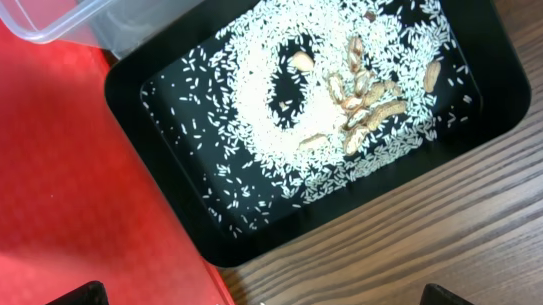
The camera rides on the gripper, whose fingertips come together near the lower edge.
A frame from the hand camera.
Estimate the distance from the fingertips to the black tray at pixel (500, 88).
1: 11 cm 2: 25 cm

2

